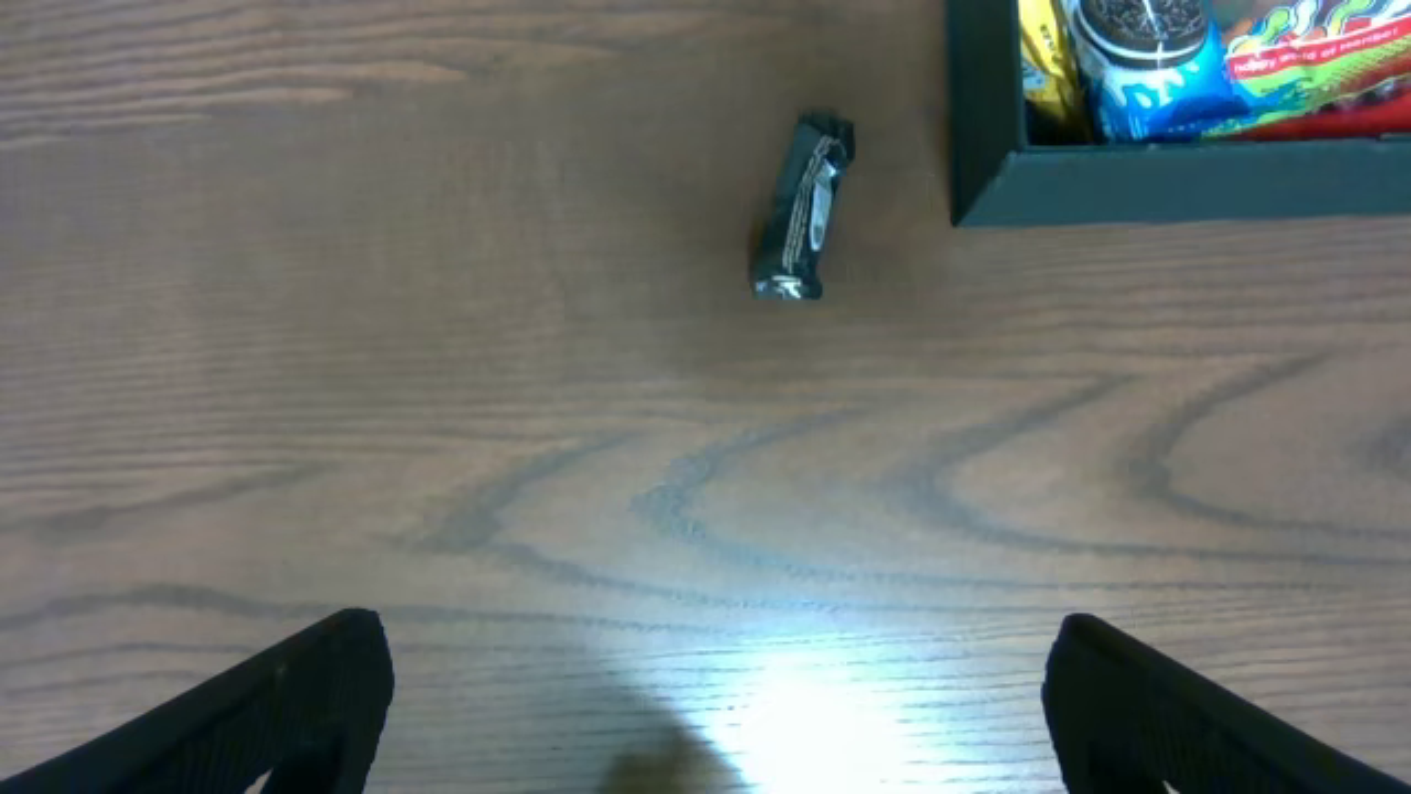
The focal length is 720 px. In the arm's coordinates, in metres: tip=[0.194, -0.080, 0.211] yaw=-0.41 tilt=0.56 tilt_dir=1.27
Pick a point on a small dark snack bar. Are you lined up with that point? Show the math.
Small dark snack bar: pixel (799, 210)
Spot straight below the gripper: (743, 528)
Offset right in the picture ≈ 0.023 m
Offset up in the picture ≈ 0.133 m
Picture right, in the arm's axes = (cos(yaw), sin(yaw)) = (cos(-0.41), sin(-0.41)) = (0.917, -0.399)
Picture up, in the arm's axes = (-sin(yaw), cos(yaw)) = (0.399, 0.917)
Move = offset right × picture right + offset up × picture up = 0.023 × (0.917, -0.399) + 0.133 × (0.399, 0.917) = (0.074, 0.113) m
Target = tip + move = (0.194, -0.080) + (0.074, 0.113) = (0.268, 0.033) m
Length of the move = √(0.074² + 0.113²) = 0.135 m
Lined up (within 0.02 m)? 0.135 ≥ 0.02, so no
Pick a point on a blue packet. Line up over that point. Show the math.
Blue packet: pixel (1147, 69)
Spot straight below the gripper: (743, 528)
Offset right in the picture ≈ 0.137 m
Offset up in the picture ≈ 0.160 m
Picture right, in the arm's axes = (cos(yaw), sin(yaw)) = (cos(-0.41), sin(-0.41)) = (0.917, -0.399)
Picture up, in the arm's axes = (-sin(yaw), cos(yaw)) = (0.399, 0.917)
Move = offset right × picture right + offset up × picture up = 0.137 × (0.917, -0.399) + 0.160 × (0.399, 0.917) = (0.189, 0.092) m
Target = tip + move = (0.194, -0.080) + (0.189, 0.092) = (0.383, 0.012) m
Length of the move = √(0.189² + 0.092²) = 0.210 m
Lined up already (within 0.02 m)? 0.210 ≥ 0.02, so no
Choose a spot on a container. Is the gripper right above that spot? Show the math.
Container: pixel (1169, 186)
Spot straight below the gripper: (743, 528)
Offset right in the picture ≈ 0.157 m
Offset up in the picture ≈ 0.129 m
Picture right, in the arm's axes = (cos(yaw), sin(yaw)) = (cos(-0.41), sin(-0.41)) = (0.917, -0.399)
Picture up, in the arm's axes = (-sin(yaw), cos(yaw)) = (0.399, 0.917)
Move = offset right × picture right + offset up × picture up = 0.157 × (0.917, -0.399) + 0.129 × (0.399, 0.917) = (0.195, 0.056) m
Target = tip + move = (0.194, -0.080) + (0.195, 0.056) = (0.389, -0.024) m
Length of the move = √(0.195² + 0.056²) = 0.203 m
Lined up (within 0.02 m)? 0.203 ≥ 0.02, so no
